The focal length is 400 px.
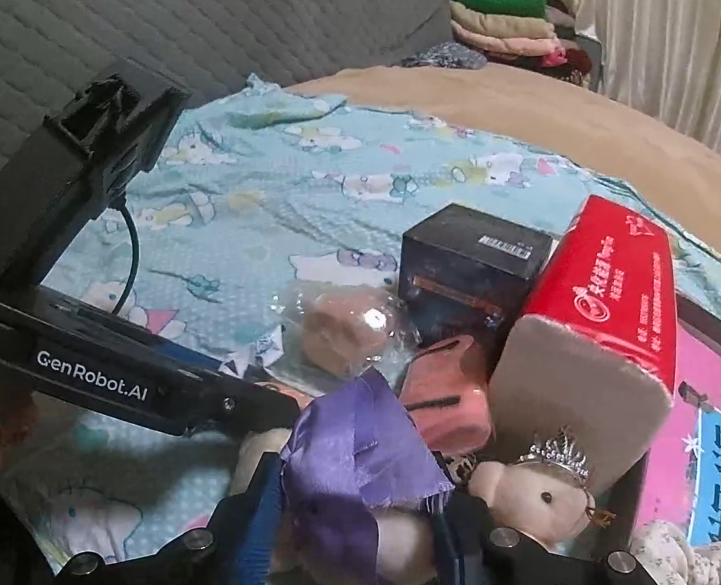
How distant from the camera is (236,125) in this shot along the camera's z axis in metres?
0.525

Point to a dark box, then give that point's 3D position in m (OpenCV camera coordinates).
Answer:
(465,279), at (0.056, -0.008, 0.210)

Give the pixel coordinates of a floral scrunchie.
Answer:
(711, 582)

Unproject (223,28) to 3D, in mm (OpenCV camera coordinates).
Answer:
(-271, -559, 656)

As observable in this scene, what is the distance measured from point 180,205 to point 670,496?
467 mm

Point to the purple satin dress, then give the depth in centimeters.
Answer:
(356, 453), 9.1 centimeters

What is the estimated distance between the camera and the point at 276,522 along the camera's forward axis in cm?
8.3

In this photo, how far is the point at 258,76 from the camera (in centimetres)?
77.6

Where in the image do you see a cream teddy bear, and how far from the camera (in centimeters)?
(536,498), 12.3 centimeters

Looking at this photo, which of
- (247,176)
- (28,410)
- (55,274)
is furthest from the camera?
(247,176)

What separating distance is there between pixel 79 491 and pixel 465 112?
2.489ft

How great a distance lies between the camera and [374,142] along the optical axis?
1.702ft

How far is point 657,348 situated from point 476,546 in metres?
0.113

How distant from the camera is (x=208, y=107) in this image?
622 millimetres

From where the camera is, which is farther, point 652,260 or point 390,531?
point 652,260

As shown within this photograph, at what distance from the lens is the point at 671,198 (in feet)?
1.615

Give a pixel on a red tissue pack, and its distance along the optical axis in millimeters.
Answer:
(601,317), 135 millimeters

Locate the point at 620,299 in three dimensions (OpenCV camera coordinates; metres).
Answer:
(0.111, -0.002, 0.146)

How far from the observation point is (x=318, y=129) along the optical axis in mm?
554

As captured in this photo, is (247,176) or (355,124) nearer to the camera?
(247,176)

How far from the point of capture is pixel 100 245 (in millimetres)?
311
